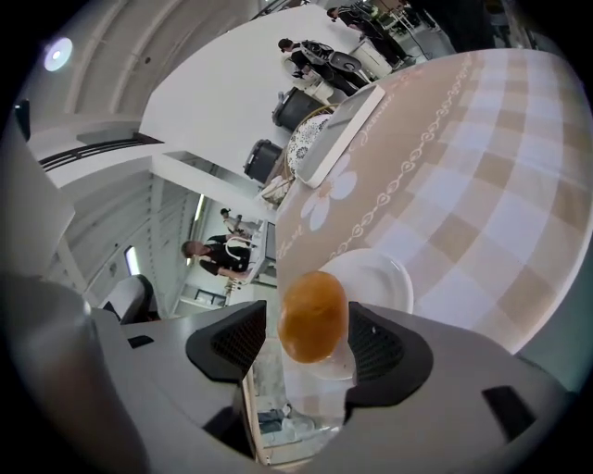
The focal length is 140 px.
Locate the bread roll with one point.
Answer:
(314, 329)

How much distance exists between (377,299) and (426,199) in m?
0.107

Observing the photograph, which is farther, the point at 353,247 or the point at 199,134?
the point at 199,134

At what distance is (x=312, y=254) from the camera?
0.240 m

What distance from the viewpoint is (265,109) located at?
5.676ft

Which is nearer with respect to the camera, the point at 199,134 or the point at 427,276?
the point at 427,276

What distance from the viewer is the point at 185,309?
360.9 cm

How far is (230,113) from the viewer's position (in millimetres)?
1653

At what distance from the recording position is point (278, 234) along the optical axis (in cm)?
44.1

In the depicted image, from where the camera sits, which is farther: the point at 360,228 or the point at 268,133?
the point at 268,133

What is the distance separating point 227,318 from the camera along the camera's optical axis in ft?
0.204

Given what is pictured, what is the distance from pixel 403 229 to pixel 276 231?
0.396m

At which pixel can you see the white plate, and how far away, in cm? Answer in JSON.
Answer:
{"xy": [388, 278], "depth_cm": 10.8}

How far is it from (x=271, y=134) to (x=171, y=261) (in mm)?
4294

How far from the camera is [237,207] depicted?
5.584 feet

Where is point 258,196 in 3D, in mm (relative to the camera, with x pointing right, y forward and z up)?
(-407, 1252, 370)

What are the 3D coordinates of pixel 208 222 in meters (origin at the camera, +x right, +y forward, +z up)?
(-3.055, 4.116, 0.444)

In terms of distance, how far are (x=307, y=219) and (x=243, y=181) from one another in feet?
13.469

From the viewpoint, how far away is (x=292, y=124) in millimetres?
1485
